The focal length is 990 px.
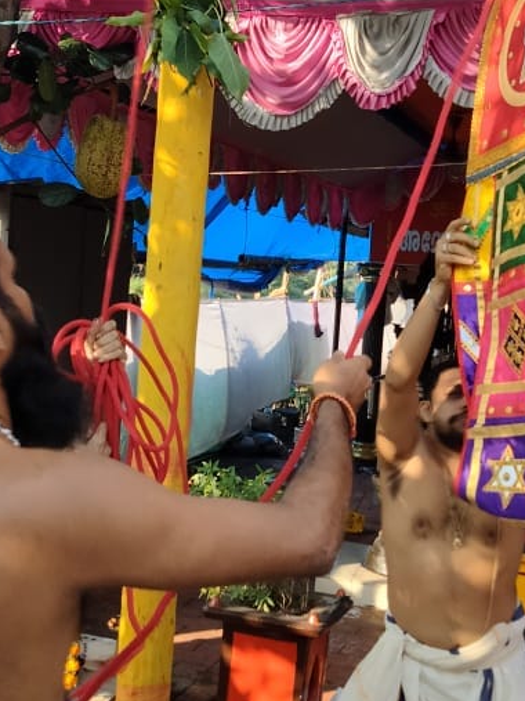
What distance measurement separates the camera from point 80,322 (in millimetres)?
2320

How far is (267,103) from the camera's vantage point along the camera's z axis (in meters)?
3.85

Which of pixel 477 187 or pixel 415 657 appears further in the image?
pixel 415 657

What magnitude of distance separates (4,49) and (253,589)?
2458mm

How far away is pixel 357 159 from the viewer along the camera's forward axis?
7828 millimetres

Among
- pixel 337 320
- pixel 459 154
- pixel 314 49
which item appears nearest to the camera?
pixel 314 49

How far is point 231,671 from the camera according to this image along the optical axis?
4160 millimetres

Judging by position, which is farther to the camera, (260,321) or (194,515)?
(260,321)

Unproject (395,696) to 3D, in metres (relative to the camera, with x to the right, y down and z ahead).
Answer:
(0.37, 0.95, 2.79)

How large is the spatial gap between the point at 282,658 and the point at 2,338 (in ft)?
9.81

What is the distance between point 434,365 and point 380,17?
1323mm

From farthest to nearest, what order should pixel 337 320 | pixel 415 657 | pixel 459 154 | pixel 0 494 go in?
pixel 337 320 > pixel 459 154 > pixel 415 657 > pixel 0 494

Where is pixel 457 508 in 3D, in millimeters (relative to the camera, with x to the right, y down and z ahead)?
(547, 437, 2777)

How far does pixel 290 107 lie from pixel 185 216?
986 mm

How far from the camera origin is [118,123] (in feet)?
15.0

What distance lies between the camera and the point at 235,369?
1065 cm

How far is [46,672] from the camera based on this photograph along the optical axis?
1.39 meters

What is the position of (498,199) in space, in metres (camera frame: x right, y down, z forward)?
(0.48, -0.31, 2.00)

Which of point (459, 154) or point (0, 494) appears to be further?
point (459, 154)

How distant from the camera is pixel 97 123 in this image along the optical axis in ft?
14.7

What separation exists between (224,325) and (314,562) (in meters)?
9.54

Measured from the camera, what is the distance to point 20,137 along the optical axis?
493 centimetres

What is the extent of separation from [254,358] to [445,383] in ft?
28.5
